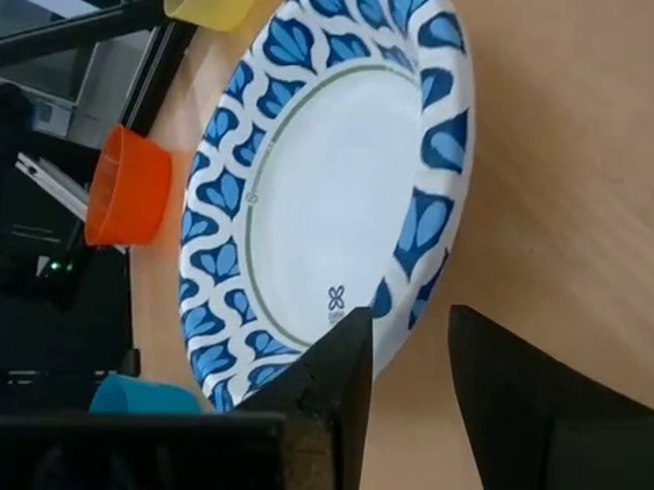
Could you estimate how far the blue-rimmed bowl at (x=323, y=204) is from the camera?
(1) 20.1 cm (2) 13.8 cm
1
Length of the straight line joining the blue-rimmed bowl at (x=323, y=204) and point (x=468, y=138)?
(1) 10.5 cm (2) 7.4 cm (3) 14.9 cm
1
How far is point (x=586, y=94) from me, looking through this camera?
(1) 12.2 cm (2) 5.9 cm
1
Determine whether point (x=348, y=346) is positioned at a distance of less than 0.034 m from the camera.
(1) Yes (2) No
2
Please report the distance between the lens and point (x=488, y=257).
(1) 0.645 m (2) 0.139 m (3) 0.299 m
2
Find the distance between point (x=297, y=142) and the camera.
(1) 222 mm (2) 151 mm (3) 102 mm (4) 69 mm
1
